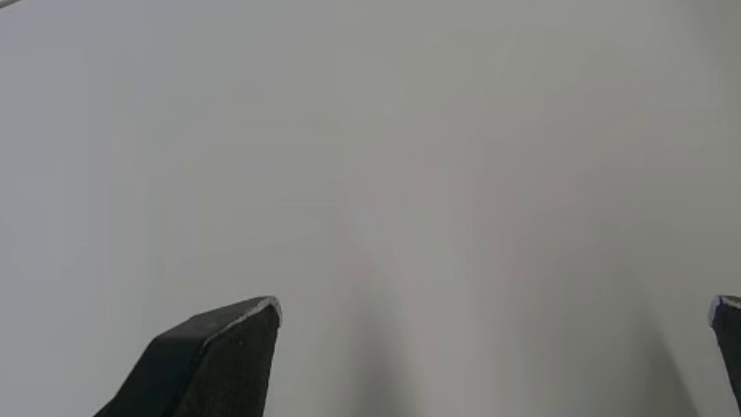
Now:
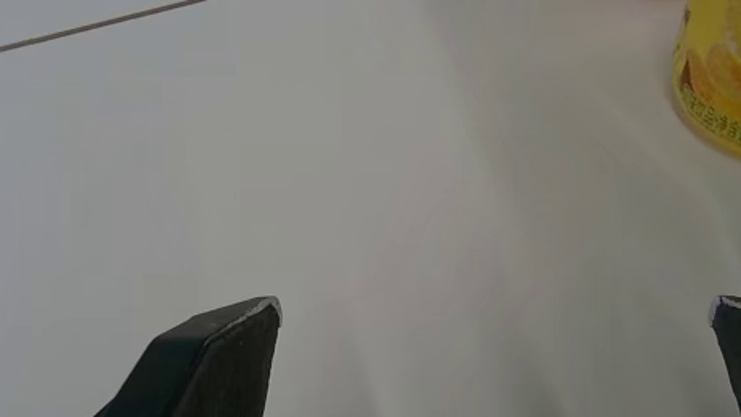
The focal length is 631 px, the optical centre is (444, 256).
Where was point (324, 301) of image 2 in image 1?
[391, 201]
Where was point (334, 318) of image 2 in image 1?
[401, 218]
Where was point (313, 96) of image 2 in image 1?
out of view
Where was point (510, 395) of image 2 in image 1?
[587, 291]
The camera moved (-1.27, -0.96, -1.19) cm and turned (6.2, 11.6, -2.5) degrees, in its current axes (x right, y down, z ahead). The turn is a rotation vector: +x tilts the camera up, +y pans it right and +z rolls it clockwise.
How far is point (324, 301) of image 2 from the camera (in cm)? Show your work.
In image 1: (391, 201)
Lens distortion: small
Corrected for the turn = (391, 201) rotated by (-6.2, -11.6, 2.5) degrees = (260, 264)
Parallax in x = 260 - 324 = -64 px
Pixels from centre = 260 - 444 = -184 px
Depth = (focal length * move right - pixels from centre * move ahead) / parallax = (631 * (-1.27) - (-184) * (-1.19)) / (-64) = (-801.37 - 218.96) / (-64) = -1020.33 / (-64) = 15.9 cm
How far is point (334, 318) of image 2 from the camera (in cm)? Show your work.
In image 1: (401, 218)
Lens distortion: small
Corrected for the turn = (401, 218) rotated by (-6.2, -11.6, 2.5) degrees = (269, 282)
Parallax in x = 269 - 334 = -65 px
Pixels from centre = 269 - 444 = -175 px
Depth = (focal length * move right - pixels from centre * move ahead) / parallax = (631 * (-1.27) - (-175) * (-1.19)) / (-65) = (-801.37 - 208.25) / (-65) = -1009.62 / (-65) = 15.5 cm
